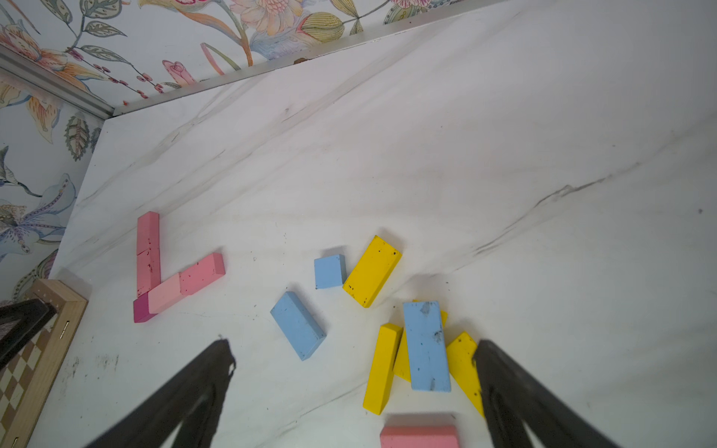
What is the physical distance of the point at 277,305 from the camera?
27.2cm

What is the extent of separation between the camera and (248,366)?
0.925 ft

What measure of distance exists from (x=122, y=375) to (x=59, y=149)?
496 millimetres

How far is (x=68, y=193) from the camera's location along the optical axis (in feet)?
1.800

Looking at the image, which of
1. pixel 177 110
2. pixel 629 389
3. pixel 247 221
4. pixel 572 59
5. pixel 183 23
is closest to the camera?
pixel 629 389

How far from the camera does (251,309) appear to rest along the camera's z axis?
30.0cm

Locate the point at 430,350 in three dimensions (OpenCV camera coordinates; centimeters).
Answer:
(6.3, 9.9, 19.6)

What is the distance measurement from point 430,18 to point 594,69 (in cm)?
19.7

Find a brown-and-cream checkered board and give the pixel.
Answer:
(23,368)

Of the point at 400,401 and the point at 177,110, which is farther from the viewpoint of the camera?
the point at 177,110

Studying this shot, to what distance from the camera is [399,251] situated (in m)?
0.255

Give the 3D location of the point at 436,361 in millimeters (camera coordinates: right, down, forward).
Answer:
(67, 105, 193)

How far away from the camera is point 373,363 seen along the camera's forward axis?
0.209 m

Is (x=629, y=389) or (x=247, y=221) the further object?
(x=247, y=221)

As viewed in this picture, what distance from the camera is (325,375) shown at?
0.818 ft

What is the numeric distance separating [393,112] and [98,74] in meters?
0.615

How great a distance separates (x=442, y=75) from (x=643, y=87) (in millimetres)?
173

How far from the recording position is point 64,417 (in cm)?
36.3
